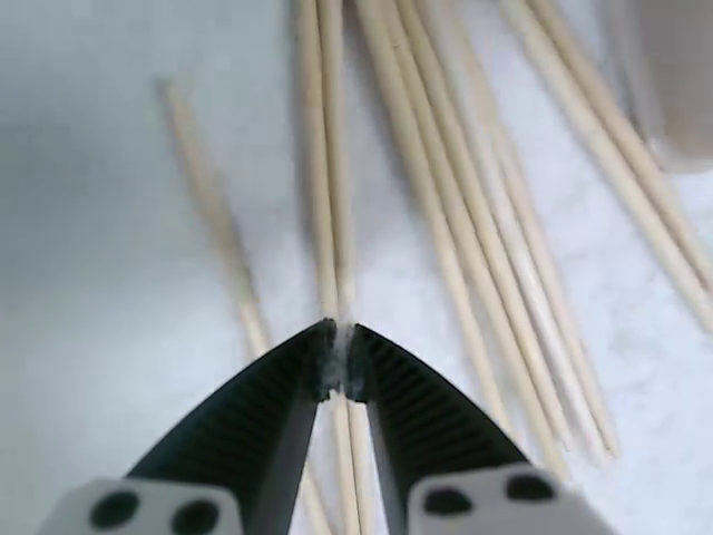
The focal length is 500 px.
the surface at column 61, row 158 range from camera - 15.4 cm
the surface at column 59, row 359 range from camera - 16.8 cm
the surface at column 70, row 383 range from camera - 17.0 cm
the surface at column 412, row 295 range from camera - 16.1 cm
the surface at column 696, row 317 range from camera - 18.8 cm
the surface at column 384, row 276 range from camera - 16.1 cm
